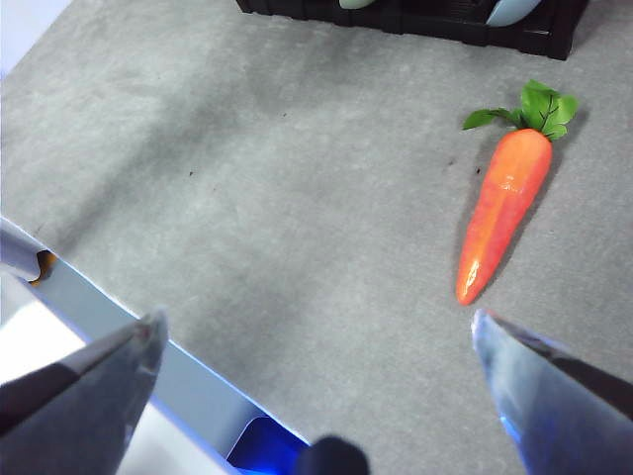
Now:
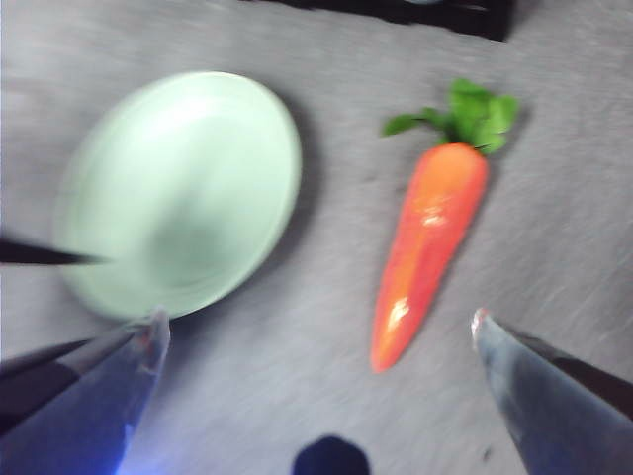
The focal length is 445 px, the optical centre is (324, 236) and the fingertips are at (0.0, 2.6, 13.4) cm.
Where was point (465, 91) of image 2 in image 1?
[536, 88]
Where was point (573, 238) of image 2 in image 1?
[625, 208]
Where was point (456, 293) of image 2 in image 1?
[527, 249]
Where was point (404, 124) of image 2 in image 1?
[481, 119]
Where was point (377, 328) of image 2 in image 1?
[460, 272]
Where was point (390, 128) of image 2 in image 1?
[469, 122]
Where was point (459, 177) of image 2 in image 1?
[530, 155]
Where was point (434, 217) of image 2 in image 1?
[509, 185]
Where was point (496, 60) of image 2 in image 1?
[557, 74]
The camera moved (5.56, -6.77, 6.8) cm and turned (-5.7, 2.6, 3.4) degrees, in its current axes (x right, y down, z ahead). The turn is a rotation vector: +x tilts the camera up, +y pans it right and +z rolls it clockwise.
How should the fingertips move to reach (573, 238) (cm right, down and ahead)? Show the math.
Same point in image 1: (625, 208)
Lens distortion: small
Without the rotation = (625, 208) rotated by (5.7, -2.6, -3.4) degrees = (597, 148)
Disparity in y = 148 − 238 = -90 px
Pixels from centre = 148 − 236 = -88 px
Depth = (focal length × move down − pixels from centre × move ahead) ÷ disparity = (445 × (-6.77) − (-88) × 6.8) ÷ (-90) = (-3012.65 − (-598.4)) ÷ (-90) = -2414.25 ÷ (-90) = 26.8 cm
Right of the camera = (x − centre x) × depth ÷ focal length = (573 − 324) × 26.8 ÷ 445 = 15.0 cm
Down from the camera = (y − centre y) × depth ÷ focal length = (238 − 236) × 26.8 ÷ 445 = 0.1 cm
From the fingertips = (right, down, depth) − fingertips = (15.0, 0.1, 26.8) − (0.0, 2.6, 13.4) = (15.0, -2.5, 13.4) cm
Between the fingers? no
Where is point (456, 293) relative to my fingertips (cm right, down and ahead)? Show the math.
Same point in image 1: (527, 249)
Lens distortion: small
Without the rotation = (527, 249) rotated by (5.7, -2.6, -3.4) degrees = (503, 194)
Disparity in y = 194 − 293 = -99 px
Pixels from centre = 194 − 236 = -42 px
Depth = (focal length × move down − pixels from centre × move ahead) ÷ disparity = (445 × (-6.77) − (-42) × 6.8) ÷ (-99) = (-3012.65 − (-285.6)) ÷ (-99) = -2727.05 ÷ (-99) = 27.5 cm
Right of the camera = (x − centre x) × depth ÷ focal length = (456 − 324) × 27.5 ÷ 445 = 8.2 cm
Down from the camera = (y − centre y) × depth ÷ focal length = (293 − 236) × 27.5 ÷ 445 = 3.5 cm
From the fingertips = (right, down, depth) − fingertips = (8.2, 3.5, 27.5) − (0.0, 2.6, 13.4) = (8.2, 0.9, 14.1) cm
Between the fingers? no
